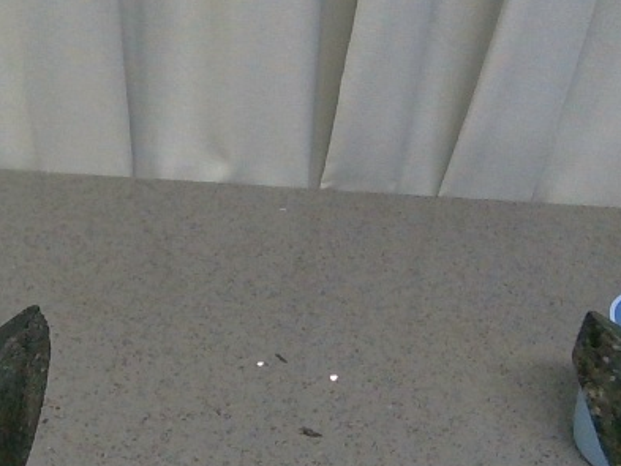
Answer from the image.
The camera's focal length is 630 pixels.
Judging by eye, the point at [16, 41] is 55.8 cm from the camera.
Seen from the camera, the point at [258, 158] lies at a depth of 64.5 cm.
From where the picture was taken, the point at [590, 92] is about 62.3 cm away.
From where the picture was taken, the point at [425, 417] is about 43.7 cm away.
In this image, the point at [566, 174] is behind the point at [117, 435] by roughly 28.3 cm.
The distance from the camera to the point at [552, 133] is 63.4 cm.
